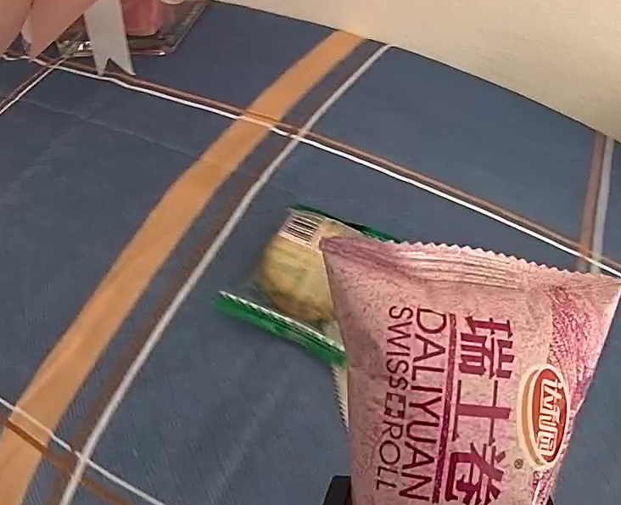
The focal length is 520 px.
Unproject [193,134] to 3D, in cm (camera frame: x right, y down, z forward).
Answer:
(-7.6, -7.6, 32.4)

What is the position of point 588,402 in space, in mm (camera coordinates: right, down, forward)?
(138, 73, 226)

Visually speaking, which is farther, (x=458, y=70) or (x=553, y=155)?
(x=458, y=70)

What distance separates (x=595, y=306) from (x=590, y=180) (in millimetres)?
287

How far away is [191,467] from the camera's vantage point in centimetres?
20.2

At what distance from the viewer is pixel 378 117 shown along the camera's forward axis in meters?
0.345

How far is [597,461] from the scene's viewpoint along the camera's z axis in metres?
0.208

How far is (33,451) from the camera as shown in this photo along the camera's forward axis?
20.0 cm

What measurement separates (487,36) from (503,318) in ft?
1.166

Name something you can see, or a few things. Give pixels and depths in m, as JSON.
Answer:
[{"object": "pink Swiss roll packet", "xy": [464, 403], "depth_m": 0.083}]

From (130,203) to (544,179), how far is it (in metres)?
0.260

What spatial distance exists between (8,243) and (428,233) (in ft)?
0.793

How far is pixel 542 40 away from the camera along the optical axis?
0.355 metres

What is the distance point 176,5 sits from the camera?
0.384 metres

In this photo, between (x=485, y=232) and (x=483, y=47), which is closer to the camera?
(x=485, y=232)

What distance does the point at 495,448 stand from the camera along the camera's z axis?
8.1 centimetres

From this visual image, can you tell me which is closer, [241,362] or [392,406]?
[392,406]

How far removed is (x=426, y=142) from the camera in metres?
0.334
